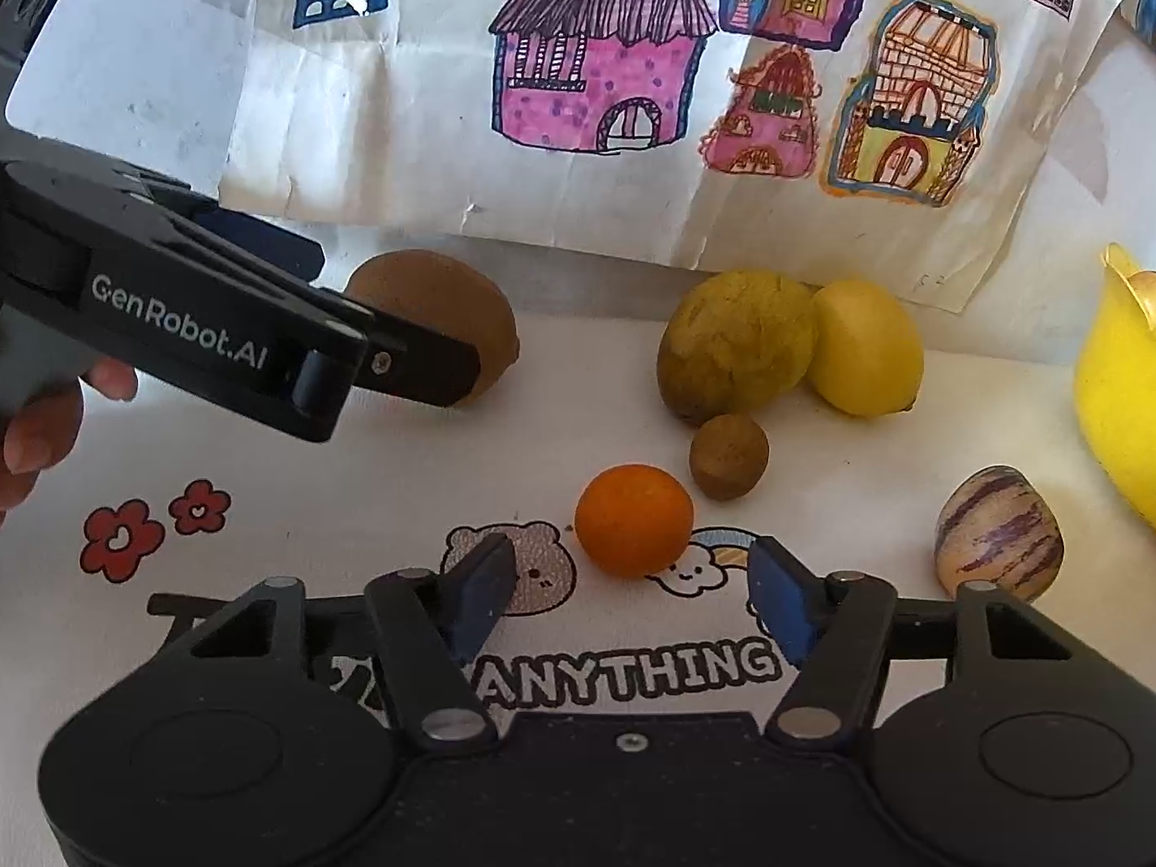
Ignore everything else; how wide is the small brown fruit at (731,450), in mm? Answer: The real-world width of the small brown fruit at (731,450) is close to 26 millimeters.
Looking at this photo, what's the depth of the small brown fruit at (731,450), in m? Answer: The distance between the lens and the small brown fruit at (731,450) is 0.194 meters.
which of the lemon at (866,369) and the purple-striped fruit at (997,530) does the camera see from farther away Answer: Of the lemon at (866,369) and the purple-striped fruit at (997,530), the camera is farther from the lemon.
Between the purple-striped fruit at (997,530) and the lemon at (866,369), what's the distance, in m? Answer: The direct distance between the purple-striped fruit at (997,530) and the lemon at (866,369) works out to 0.088 meters.
